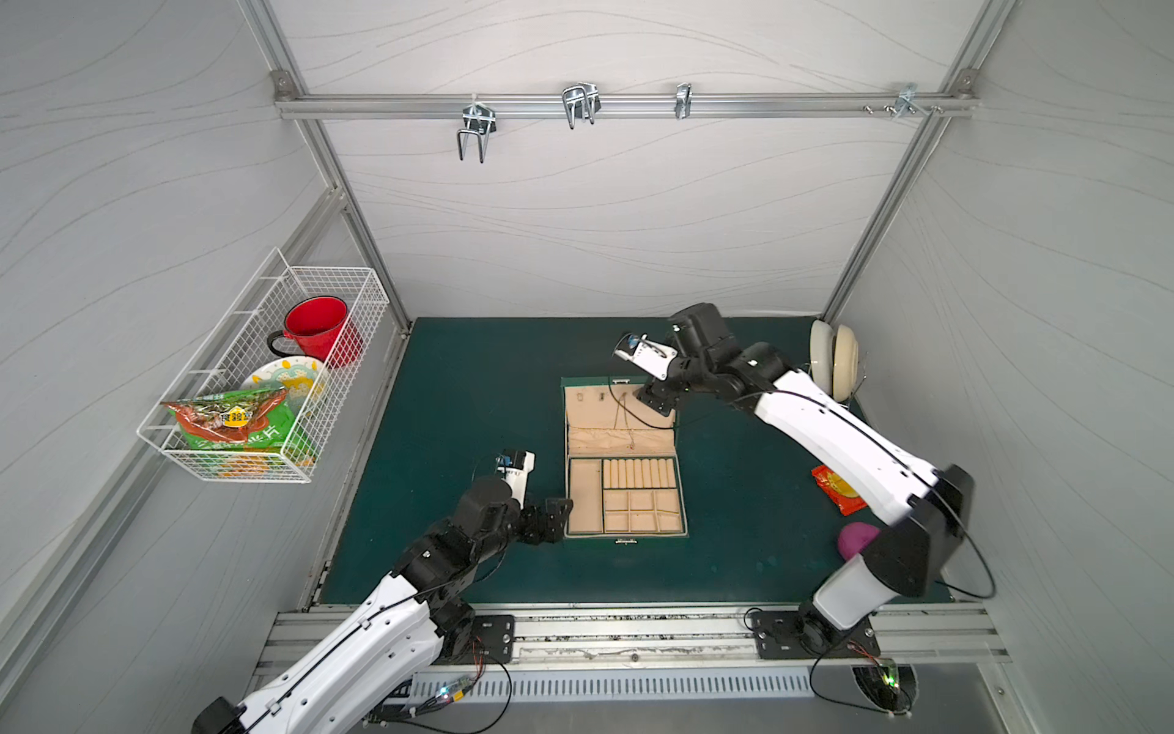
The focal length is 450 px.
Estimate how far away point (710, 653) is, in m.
0.744
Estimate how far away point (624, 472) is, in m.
0.893
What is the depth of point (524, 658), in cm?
73.6
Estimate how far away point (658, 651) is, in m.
0.743
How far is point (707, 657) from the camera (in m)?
0.743
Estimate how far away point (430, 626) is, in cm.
63.0
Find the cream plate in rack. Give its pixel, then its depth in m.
(845, 347), 0.951 m
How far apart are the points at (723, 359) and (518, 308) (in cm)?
76.3
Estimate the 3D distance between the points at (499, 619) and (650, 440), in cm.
42.1
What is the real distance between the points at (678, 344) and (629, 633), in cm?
51.6
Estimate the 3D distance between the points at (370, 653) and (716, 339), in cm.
54.6
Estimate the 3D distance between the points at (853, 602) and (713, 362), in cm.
36.6
